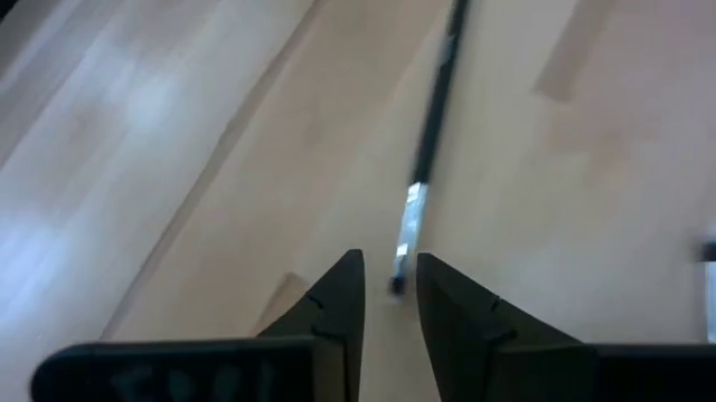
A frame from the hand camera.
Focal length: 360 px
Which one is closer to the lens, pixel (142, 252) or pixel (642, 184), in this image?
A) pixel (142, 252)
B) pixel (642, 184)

B

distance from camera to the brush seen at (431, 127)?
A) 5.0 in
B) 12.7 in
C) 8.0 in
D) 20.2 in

A

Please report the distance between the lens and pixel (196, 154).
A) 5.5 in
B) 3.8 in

A

